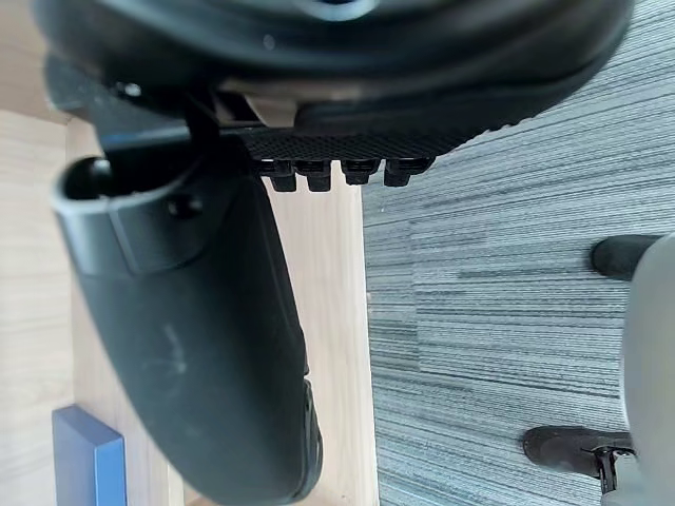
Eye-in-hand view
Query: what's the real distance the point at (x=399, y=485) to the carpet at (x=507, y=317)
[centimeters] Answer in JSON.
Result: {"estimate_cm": 43.6}
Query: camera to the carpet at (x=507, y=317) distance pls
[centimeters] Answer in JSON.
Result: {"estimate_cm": 56.4}
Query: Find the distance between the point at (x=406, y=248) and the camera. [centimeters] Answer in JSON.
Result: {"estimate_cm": 68.0}
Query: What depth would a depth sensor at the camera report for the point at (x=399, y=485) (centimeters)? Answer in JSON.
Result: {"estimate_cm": 68.4}
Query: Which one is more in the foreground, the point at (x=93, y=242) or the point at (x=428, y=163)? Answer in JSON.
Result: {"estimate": "point at (x=93, y=242)"}
